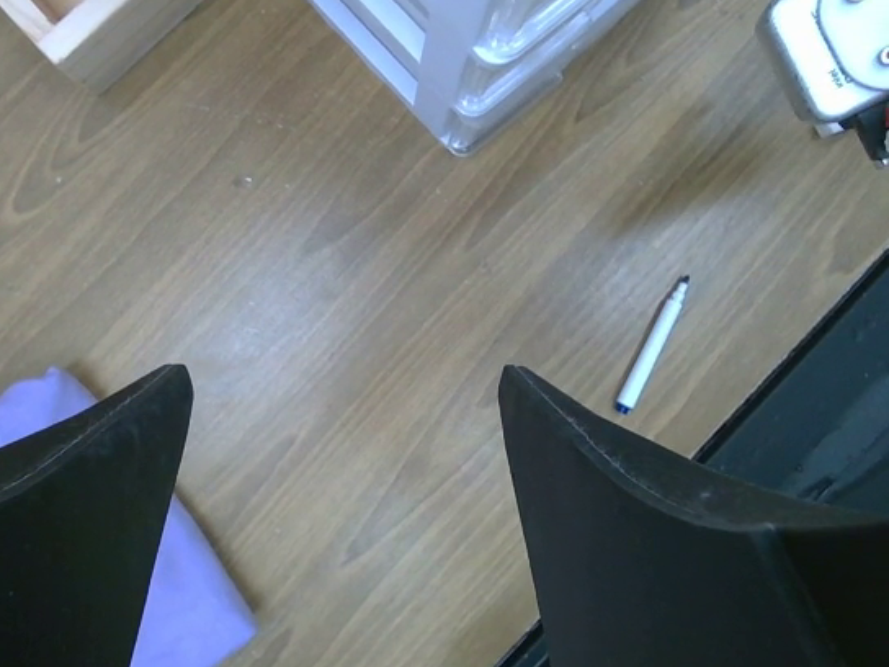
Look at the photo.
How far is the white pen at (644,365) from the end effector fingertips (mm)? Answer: 272
